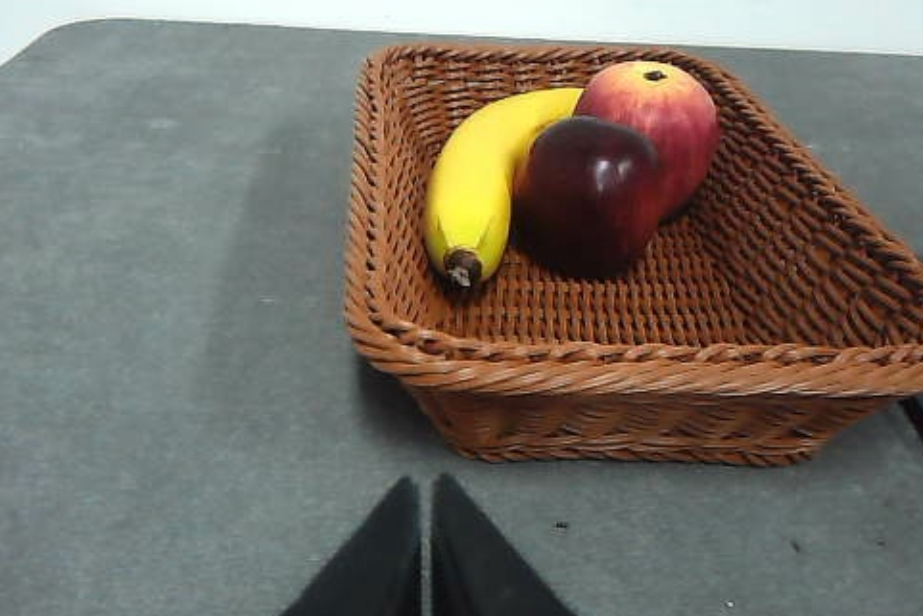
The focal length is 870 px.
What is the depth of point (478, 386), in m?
0.248
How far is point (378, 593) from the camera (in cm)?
8.9
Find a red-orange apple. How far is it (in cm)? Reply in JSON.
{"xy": [653, 98], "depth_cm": 39.3}
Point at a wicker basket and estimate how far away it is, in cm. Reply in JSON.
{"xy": [772, 315], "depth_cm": 35.0}
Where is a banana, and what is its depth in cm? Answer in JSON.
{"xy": [486, 146], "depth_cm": 39.7}
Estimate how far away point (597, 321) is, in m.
0.364
